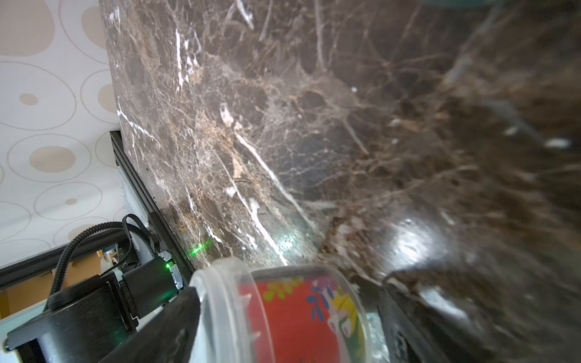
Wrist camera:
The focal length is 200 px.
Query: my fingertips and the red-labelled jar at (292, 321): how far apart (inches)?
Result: About 0.6 in straight-line.
